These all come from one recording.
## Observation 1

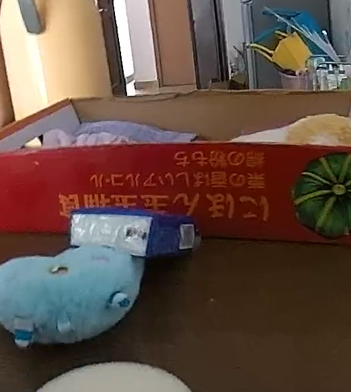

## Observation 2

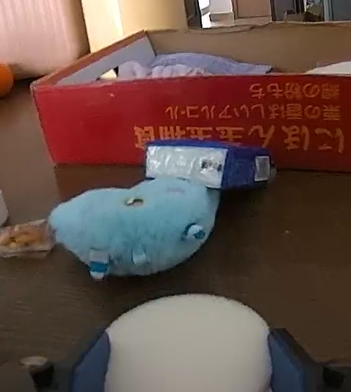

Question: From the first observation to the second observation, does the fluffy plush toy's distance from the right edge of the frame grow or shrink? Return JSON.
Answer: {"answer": "shrink"}

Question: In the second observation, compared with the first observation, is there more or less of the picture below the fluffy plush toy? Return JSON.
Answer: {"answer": "more"}

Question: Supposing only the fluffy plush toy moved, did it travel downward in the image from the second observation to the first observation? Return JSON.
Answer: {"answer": "yes"}

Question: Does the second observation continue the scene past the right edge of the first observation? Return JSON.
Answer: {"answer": "no"}

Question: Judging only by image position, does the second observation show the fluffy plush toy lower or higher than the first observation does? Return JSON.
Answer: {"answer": "higher"}

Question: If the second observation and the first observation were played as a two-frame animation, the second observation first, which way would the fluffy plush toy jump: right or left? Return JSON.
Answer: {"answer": "left"}

